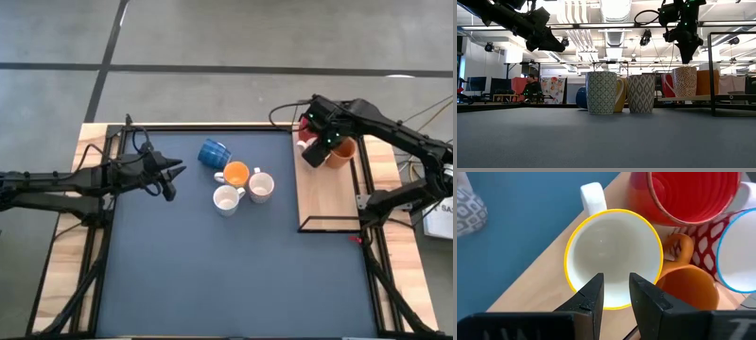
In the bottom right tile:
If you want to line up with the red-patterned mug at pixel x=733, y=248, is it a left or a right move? right
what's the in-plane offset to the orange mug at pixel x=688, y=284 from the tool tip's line right 0.089 metres; down 0.040 metres
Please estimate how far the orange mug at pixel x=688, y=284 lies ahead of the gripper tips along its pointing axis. 0.062 metres
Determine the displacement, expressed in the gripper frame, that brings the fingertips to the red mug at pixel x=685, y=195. right 0.087 metres; up 0.060 metres; forward 0.104 metres
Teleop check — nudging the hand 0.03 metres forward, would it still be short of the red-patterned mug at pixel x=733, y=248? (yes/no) yes
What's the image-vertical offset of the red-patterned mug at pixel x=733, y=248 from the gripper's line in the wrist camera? up 0.007 metres
